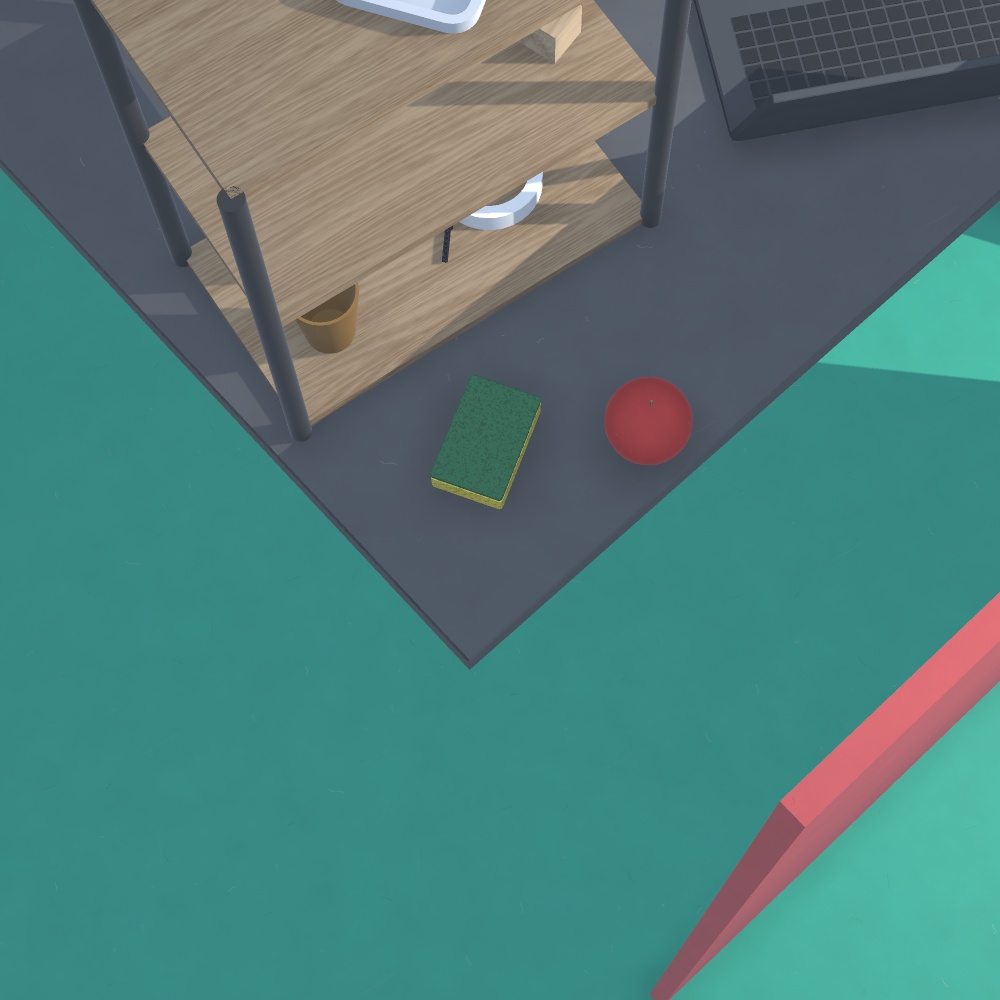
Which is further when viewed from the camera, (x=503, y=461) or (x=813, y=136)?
(x=813, y=136)

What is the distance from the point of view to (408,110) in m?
1.604

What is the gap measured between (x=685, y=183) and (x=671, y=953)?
0.928 metres

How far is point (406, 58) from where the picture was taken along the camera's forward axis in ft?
4.502

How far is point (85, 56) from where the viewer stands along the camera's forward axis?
1889 mm

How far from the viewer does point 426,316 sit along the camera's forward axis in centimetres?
177.7

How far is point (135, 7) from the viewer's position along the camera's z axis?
1.390m

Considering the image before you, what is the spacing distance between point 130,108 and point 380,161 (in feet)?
0.680

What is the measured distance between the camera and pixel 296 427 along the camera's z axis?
67.55 inches

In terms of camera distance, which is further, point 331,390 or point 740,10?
point 740,10

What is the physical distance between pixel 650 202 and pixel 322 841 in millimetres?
926

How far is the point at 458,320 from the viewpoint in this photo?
69.89 inches

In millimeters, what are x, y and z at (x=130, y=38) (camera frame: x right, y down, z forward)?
(-267, -334, 1381)

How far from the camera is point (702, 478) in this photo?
243.4 centimetres

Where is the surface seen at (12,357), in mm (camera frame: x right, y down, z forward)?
(-639, -187, 2503)

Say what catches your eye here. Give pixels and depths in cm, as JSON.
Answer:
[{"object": "laptop", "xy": [842, 50], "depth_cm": 186.5}]

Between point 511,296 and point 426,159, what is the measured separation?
22.7 centimetres

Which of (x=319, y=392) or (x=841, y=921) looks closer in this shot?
(x=319, y=392)
